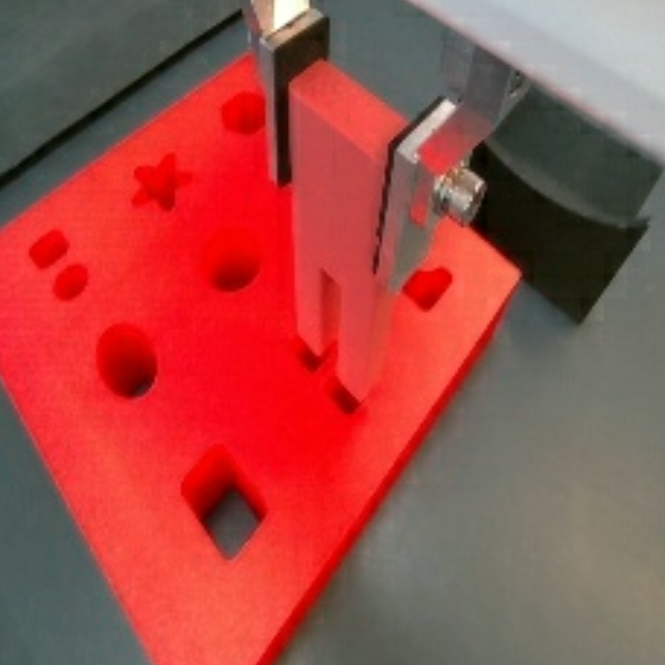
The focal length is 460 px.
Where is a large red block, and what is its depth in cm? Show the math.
Pixel: (138, 325)
Opposite edges: (19, 222), (378, 497)
Span in pixels = √((378 - 19)² + (497 - 222)²) = 452 px
Physical span ≈ 23.2 cm
Distance from the camera = focal length · physical span / span in pixels = 460 · 23.2 / 452 = 23.6 cm
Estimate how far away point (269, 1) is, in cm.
12.2
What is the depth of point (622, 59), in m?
0.062
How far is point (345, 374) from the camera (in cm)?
18.6
